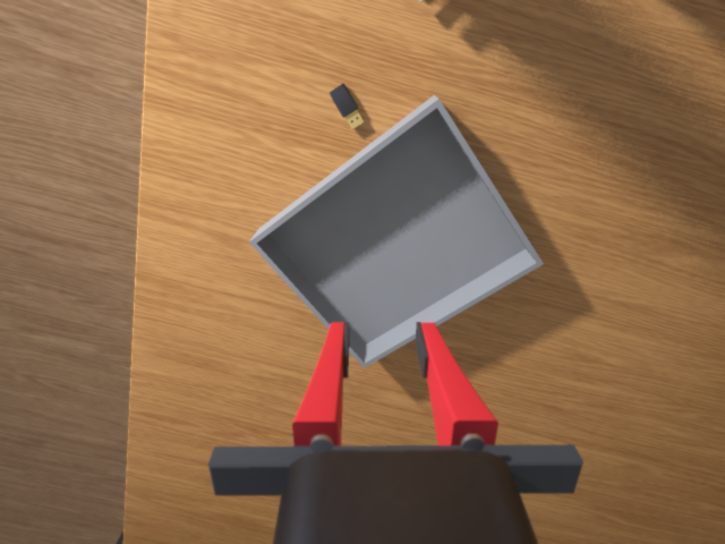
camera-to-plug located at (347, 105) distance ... 14.3 inches
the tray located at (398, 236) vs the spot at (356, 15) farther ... the tray located at (398, 236)
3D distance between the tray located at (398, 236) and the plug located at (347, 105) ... 4.9 inches
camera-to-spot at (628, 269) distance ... 16.8 inches
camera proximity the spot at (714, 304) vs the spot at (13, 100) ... the spot at (714, 304)
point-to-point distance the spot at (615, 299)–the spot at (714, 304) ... 3.8 inches
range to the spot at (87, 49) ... 45.0 inches
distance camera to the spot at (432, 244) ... 16.5 inches
